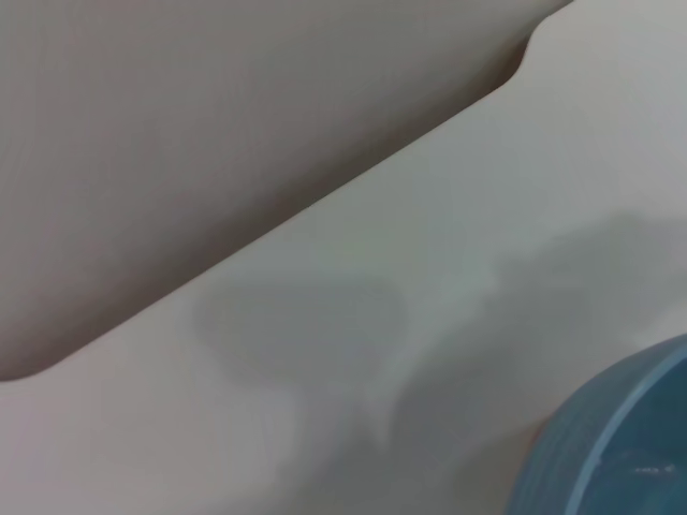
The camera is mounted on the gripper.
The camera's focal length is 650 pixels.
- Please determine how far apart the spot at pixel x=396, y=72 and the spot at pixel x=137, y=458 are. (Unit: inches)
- Approximately 9.5in.
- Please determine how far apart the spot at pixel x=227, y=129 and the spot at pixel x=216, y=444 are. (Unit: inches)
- Approximately 5.9in.
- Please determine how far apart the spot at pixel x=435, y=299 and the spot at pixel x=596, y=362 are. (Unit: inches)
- Approximately 3.2in.
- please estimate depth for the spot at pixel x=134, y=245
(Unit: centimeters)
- Approximately 33.7cm.
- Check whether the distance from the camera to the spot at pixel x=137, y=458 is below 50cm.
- Yes.
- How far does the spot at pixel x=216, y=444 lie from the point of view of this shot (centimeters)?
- Approximately 30.4cm.
